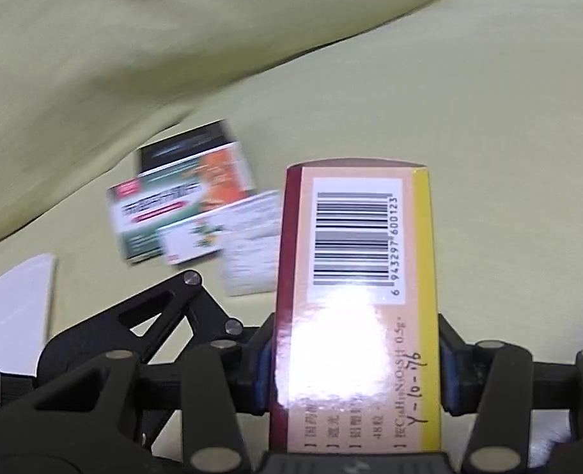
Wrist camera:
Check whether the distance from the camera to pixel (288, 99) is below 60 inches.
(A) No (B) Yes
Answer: B
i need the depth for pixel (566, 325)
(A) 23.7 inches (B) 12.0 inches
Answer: B
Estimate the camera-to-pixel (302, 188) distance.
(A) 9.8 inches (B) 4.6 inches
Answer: B
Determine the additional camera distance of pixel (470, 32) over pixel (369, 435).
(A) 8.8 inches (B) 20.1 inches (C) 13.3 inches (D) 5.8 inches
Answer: B
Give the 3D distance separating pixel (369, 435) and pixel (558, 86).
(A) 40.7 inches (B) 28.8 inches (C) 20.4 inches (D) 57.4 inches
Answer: C
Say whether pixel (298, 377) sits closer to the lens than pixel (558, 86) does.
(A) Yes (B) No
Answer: A
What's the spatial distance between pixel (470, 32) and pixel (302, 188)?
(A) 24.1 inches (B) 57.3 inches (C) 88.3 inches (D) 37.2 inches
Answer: A
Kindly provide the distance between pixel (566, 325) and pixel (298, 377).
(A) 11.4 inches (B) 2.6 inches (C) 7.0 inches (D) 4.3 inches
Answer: A
